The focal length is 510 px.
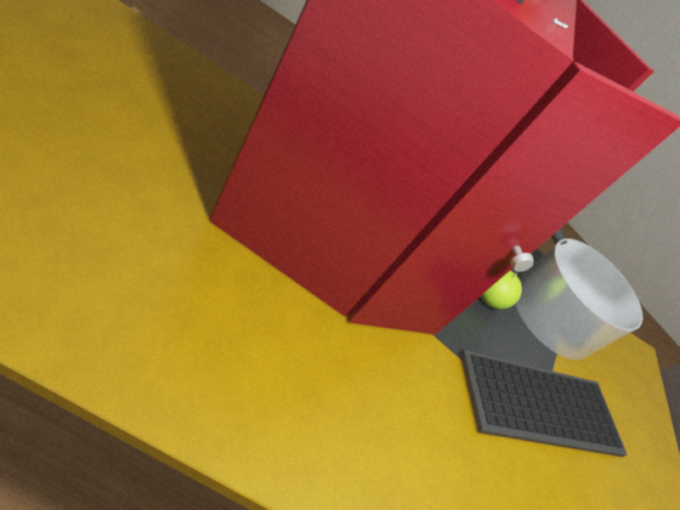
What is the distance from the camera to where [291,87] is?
1.865 feet

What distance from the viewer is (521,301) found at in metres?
0.954

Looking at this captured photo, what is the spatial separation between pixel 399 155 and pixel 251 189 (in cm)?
21.2

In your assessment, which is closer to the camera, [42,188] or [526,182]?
[526,182]

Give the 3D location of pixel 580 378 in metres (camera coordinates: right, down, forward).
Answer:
(0.421, 0.217, 0.896)

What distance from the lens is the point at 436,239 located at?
61.2 cm

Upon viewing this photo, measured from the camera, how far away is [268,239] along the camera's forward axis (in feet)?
2.341

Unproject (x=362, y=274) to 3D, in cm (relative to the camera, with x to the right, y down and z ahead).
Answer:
(3.0, 2.6, 68.6)

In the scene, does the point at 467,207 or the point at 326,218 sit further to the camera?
the point at 326,218

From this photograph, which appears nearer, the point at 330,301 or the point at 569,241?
the point at 330,301

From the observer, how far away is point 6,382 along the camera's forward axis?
1.304m

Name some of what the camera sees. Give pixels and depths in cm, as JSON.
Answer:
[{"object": "keyboard", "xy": [539, 405], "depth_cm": 79.9}, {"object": "pot", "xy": [566, 310], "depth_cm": 88.0}]

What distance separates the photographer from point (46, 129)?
2.303 feet

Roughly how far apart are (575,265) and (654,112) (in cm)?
57.9

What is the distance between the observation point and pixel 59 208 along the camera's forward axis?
2.088ft

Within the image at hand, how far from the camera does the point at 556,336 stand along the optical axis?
2.987 ft

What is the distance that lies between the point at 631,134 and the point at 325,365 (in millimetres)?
445

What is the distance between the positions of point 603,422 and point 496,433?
0.246 meters
